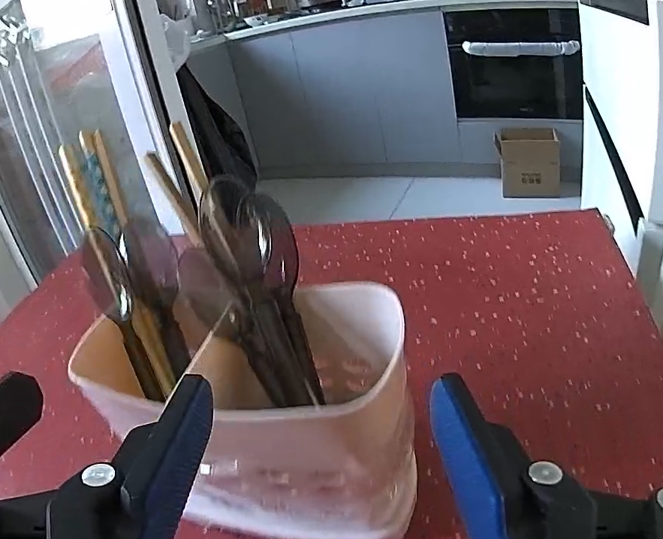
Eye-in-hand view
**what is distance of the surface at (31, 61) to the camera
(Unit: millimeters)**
Roughly 625 millimeters.

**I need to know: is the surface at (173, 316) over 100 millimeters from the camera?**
Yes.

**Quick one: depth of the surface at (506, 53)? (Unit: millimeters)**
Roughly 1532 millimeters.

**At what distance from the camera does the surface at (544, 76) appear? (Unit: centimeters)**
Roughly 155.8 centimeters.

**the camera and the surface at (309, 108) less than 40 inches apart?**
No.

